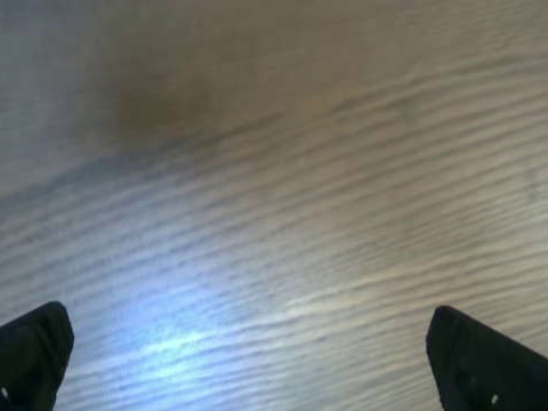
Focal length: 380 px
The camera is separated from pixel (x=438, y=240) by 0.276 meters.
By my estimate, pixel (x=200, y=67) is 0.232 meters from the camera.
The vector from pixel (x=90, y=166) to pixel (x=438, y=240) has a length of 0.241 meters.
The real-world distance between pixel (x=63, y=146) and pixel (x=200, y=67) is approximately 0.096 meters.
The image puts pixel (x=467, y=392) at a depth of 0.086 meters.
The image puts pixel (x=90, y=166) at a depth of 0.221 meters.
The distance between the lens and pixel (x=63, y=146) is 0.217 meters.
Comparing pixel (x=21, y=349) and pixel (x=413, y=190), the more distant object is pixel (x=413, y=190).
